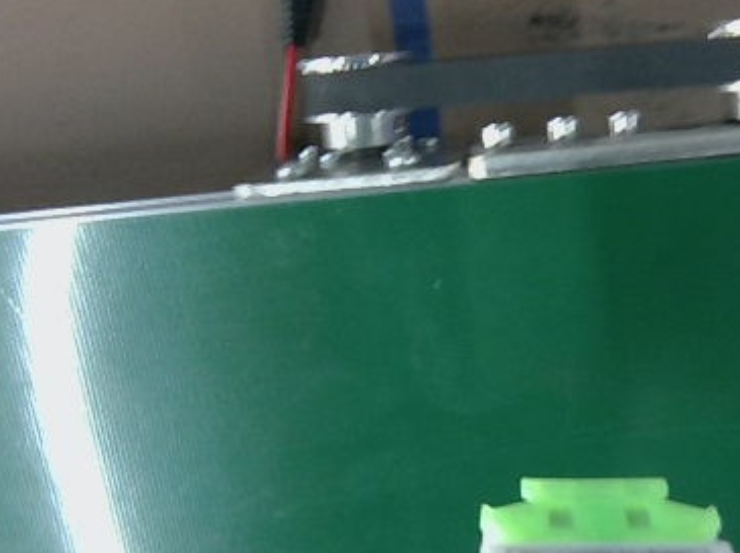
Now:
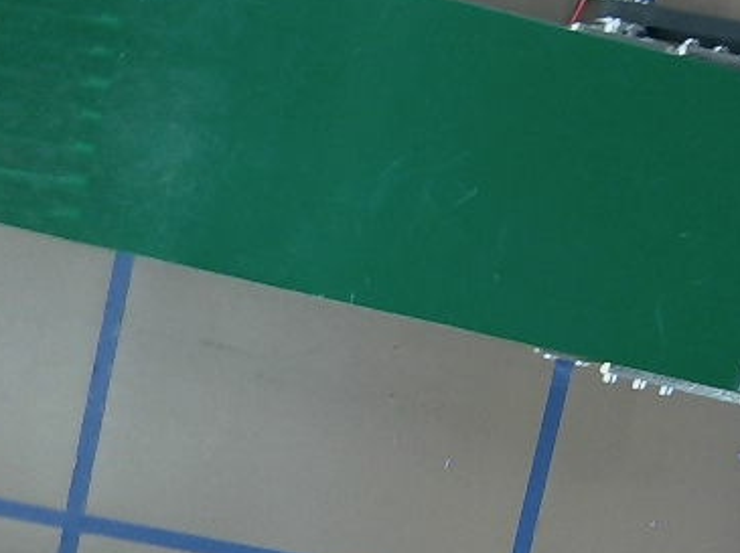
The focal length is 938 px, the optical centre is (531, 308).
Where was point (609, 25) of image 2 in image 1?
[335, 132]
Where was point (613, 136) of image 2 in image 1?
[400, 374]
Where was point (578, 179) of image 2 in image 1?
[364, 470]
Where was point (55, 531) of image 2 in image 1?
out of view
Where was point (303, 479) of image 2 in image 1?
out of view
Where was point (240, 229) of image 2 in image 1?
out of view
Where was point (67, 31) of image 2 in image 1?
out of view
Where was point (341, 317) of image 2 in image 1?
out of view
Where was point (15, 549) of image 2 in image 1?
out of view
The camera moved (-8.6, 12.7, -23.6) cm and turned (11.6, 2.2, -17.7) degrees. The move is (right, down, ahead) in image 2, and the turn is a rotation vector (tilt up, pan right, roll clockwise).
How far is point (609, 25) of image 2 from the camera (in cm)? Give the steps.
Match in image 1: (335, 132)
Lens distortion: small
With the camera's turn undone = (335, 132) rotated by (-11.6, -2.2, 17.7) degrees = (336, 265)
Shift in x = 336 - 609 = -273 px
Pixels from centre = 336 - 531 = -195 px
Depth = (focal length × move right - pixels from centre × move ahead) / shift = (938 × (-8.6) - (-195) × (-23.6)) / (-273) = (-8066.8 - 4602) / (-273) = -12668.8 / (-273) = 46.4 cm
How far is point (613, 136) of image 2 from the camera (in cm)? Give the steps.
Match in image 1: (400, 374)
Lens distortion: small
With the camera's turn undone = (400, 374) rotated by (-11.6, -2.2, 17.7) degrees = (315, 517)
Shift in y = 517 - 136 = 381 px
Pixels from centre = 517 - 308 = 209 px
Depth = (focal length × move down - pixels from centre × move ahead) / shift = (938 × 12.7 - 209 × (-23.6)) / 381 = (11912.6 - (-4932.4)) / 381 = 16845 / 381 = 44.2 cm
